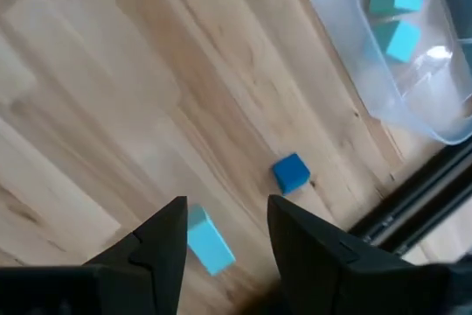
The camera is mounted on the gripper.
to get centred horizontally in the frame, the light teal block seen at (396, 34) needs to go left.
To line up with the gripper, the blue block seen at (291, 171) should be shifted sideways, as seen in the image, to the left.
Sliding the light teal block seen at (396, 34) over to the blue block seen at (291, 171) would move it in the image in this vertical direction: down.
